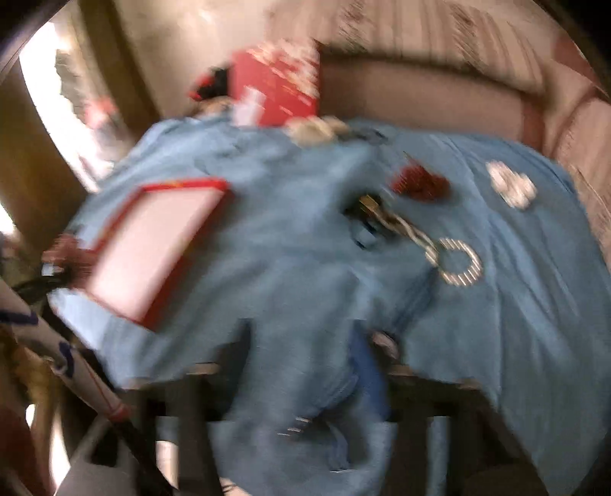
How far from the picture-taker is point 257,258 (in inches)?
11.16

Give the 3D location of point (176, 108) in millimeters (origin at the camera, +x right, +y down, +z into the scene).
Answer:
(-680, -846, 939)

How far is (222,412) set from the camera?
6.2cm

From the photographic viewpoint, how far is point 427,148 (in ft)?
1.226

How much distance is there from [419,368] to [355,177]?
0.891 ft

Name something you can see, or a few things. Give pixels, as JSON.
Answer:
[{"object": "pearl bracelet", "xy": [460, 264]}]

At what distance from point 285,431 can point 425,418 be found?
163 mm

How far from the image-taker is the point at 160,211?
37.9 centimetres

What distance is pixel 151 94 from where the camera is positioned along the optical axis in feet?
2.782

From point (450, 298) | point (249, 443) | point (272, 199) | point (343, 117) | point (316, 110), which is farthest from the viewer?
point (343, 117)

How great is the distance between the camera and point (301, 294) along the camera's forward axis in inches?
9.73

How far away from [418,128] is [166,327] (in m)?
0.653

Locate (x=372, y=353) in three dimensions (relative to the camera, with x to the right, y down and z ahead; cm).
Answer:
(2.9, 3.6, 8.7)

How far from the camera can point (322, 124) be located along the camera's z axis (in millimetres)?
409

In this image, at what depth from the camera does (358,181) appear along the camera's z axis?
327mm

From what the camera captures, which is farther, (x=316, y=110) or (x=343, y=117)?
(x=343, y=117)

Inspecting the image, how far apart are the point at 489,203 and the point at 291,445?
1.270ft

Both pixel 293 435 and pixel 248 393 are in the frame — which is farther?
pixel 248 393
